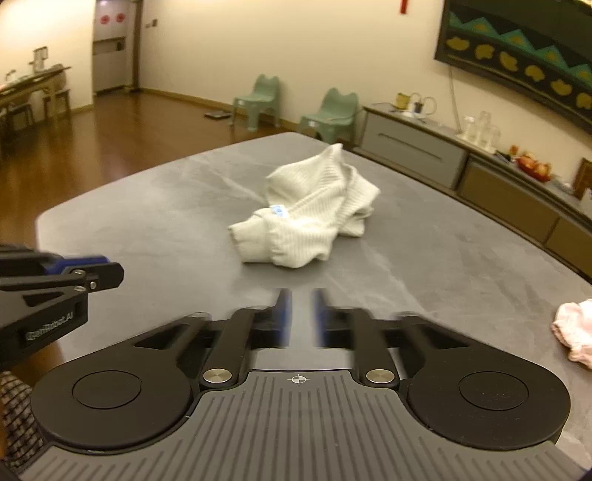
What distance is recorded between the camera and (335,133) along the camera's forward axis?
5.399 ft

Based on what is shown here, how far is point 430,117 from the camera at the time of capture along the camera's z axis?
4.751ft

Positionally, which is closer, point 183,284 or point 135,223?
point 183,284

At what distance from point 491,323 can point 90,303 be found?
466 millimetres

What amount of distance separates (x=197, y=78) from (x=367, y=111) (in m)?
2.336

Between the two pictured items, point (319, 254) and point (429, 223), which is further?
point (429, 223)

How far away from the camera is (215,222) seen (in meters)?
0.366

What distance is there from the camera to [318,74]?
5.946ft

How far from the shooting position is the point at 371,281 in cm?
31.4

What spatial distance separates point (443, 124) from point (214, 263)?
5.323 feet

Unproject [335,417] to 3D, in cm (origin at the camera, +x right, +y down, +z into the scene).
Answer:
(0.6, 3.6, 4.6)

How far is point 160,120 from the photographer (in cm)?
233.9

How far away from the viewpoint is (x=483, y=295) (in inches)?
12.29

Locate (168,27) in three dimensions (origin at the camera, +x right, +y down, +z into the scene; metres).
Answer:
(-1.904, -2.932, 2.693)

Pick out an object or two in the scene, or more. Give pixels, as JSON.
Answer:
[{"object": "pink garment", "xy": [575, 329]}]

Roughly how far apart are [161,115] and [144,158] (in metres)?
1.151

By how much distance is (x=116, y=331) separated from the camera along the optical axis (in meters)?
0.208

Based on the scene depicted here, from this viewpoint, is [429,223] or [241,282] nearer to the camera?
[241,282]
